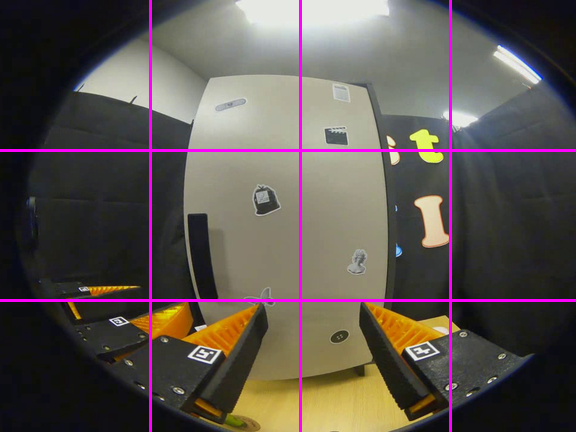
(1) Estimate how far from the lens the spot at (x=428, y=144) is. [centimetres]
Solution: Approx. 85.7 cm
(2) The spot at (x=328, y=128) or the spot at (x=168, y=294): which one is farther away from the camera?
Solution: The spot at (x=168, y=294)
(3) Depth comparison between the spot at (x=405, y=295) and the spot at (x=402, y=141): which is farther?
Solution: The spot at (x=402, y=141)
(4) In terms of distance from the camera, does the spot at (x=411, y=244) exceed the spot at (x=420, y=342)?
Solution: Yes
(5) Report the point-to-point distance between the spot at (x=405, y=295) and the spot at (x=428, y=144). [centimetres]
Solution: Approx. 99.6 cm
